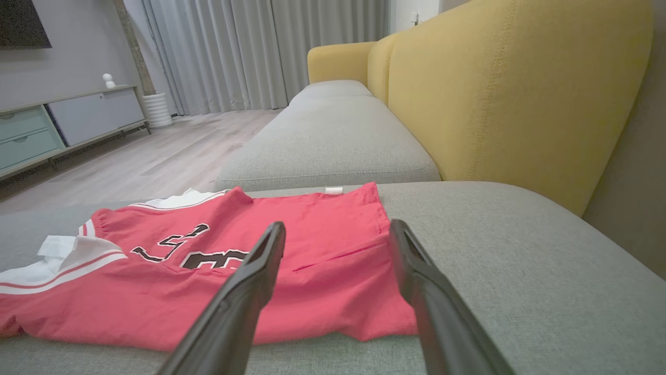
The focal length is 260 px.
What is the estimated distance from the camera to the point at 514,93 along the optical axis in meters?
0.44

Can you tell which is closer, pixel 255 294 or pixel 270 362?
pixel 255 294

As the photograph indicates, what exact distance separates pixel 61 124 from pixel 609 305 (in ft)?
9.18

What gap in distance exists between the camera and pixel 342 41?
310.8 cm

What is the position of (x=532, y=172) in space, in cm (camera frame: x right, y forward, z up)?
(40.2, 50.9, 7.4)

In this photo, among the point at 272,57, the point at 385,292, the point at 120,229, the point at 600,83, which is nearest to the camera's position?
the point at 385,292

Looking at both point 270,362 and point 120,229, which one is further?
point 120,229

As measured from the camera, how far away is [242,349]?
0.07 metres

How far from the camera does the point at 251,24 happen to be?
9.965ft

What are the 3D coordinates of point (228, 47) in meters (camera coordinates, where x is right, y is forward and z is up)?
(-1.326, 3.183, 2.038)

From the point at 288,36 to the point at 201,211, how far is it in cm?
348.3

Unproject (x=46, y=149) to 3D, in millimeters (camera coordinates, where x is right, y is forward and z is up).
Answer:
(-2004, 1691, 417)

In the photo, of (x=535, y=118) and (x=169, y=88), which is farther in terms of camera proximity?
(x=169, y=88)

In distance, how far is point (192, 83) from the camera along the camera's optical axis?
3394mm

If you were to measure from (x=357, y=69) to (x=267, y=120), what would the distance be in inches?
42.43

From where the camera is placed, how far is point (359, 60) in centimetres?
240.1

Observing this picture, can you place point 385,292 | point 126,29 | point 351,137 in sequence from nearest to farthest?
point 385,292 → point 351,137 → point 126,29

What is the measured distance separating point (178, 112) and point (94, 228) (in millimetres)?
4024

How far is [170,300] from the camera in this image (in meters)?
0.22

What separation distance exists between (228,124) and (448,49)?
267.9 cm

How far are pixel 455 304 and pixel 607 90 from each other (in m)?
0.62

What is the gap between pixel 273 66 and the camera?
3256 millimetres

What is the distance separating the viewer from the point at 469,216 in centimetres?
32.4
